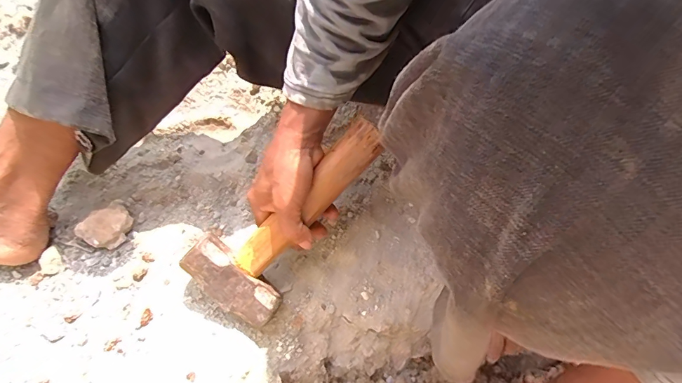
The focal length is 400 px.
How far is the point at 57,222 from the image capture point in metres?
0.484

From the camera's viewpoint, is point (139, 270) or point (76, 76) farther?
point (139, 270)

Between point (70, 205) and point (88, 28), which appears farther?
point (70, 205)

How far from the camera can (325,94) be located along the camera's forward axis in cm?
37.3

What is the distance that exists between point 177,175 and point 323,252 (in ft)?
0.724

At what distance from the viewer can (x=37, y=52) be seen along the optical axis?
1.143ft

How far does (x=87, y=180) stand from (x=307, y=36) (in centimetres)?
35.8

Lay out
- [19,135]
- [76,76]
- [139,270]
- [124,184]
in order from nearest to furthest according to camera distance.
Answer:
1. [76,76]
2. [19,135]
3. [139,270]
4. [124,184]

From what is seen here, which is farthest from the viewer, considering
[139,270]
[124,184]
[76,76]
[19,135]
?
[124,184]

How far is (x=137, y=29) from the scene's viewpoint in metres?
0.389

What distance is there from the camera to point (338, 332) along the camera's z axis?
48.0 centimetres

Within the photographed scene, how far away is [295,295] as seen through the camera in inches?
18.35

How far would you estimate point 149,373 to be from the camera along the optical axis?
1.305ft

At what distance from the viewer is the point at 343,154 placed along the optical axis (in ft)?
1.332

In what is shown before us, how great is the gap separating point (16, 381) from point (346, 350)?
1.108 ft

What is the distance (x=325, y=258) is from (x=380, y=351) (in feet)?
0.429

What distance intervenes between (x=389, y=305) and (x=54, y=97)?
1.288 feet

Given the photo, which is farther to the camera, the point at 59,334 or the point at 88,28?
the point at 59,334

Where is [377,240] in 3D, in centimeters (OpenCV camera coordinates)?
(4.5, 6.0, 49.0)

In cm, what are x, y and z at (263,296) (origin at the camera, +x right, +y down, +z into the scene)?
(-8.1, 11.0, 42.1)

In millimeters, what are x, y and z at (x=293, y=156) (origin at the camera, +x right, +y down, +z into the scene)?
(-45, -33, 384)

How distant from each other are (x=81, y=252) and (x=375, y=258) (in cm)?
34.2

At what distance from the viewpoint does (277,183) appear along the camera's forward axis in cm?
38.1
